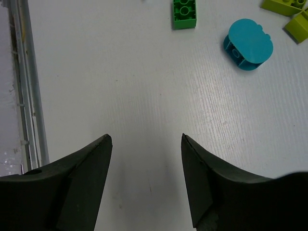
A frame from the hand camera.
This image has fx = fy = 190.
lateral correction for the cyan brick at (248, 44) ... Right.
